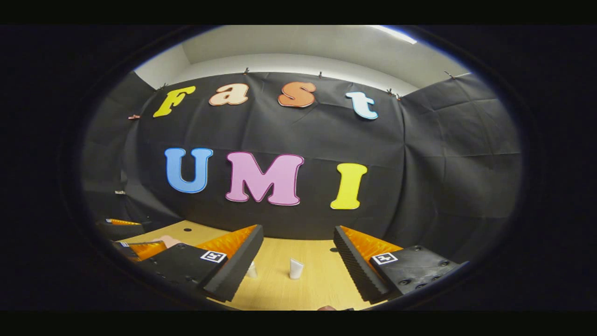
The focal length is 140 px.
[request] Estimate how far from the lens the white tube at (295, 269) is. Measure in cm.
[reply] The distance from the camera to the white tube at (295, 269) is 37.9 cm.
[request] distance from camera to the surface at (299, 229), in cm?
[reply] In this image, the depth of the surface at (299, 229) is roughly 69.0 cm.
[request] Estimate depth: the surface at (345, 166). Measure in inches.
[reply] The camera sees the surface at (345, 166) at a depth of 25.2 in.
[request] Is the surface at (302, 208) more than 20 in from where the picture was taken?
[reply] Yes
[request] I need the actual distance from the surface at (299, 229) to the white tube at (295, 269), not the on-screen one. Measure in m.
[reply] distance from the surface at (299, 229) to the white tube at (295, 269) is roughly 0.315 m
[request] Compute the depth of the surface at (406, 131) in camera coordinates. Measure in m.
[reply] The depth of the surface at (406, 131) is 0.614 m.
